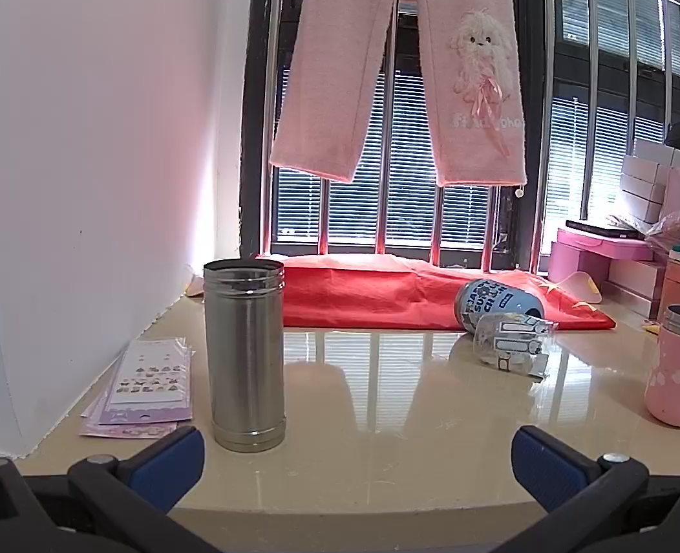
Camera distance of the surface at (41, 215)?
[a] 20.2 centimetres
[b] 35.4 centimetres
b
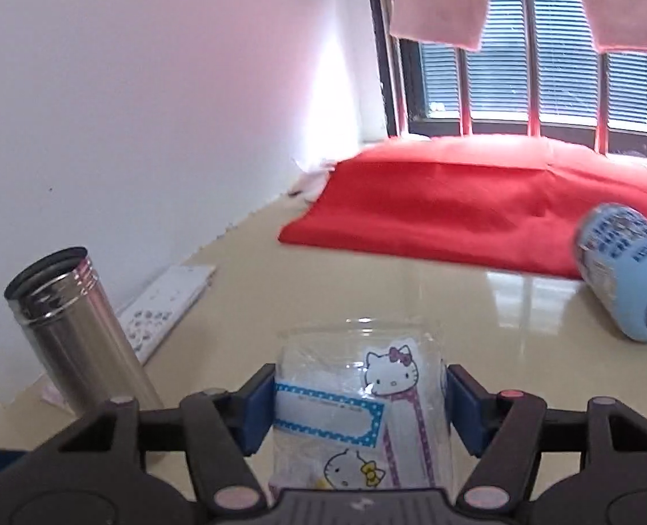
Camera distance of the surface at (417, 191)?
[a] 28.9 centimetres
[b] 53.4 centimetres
b
